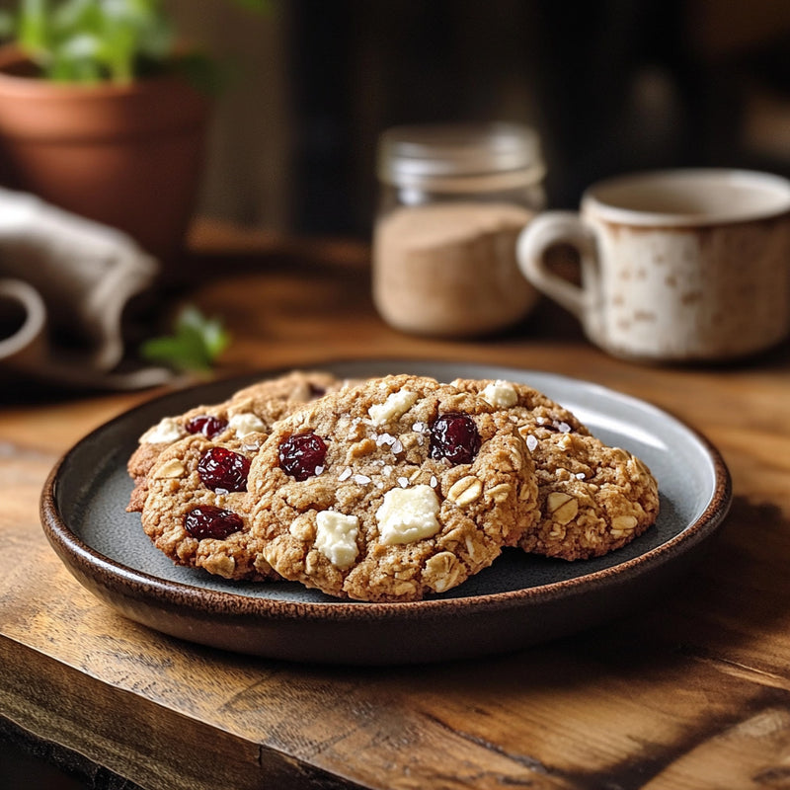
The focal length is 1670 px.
The depth of the green herb sprig at (189,343) is 717 mm.
Weighing the white chocolate chunk at (408,514) against the glass jar for camera distance, the nearer is the white chocolate chunk.
The depth of the ceramic plate at (387,627) is 469 mm.
The estimated depth of the cookie with cranberry at (391,490) from the camera is 498 mm.
By my estimate, point (414,410) is 515 mm from the camera.
The estimated depth of point (106,190) from the camera is 802 mm.
Measured from the camera, point (583,134) is 935 mm away.
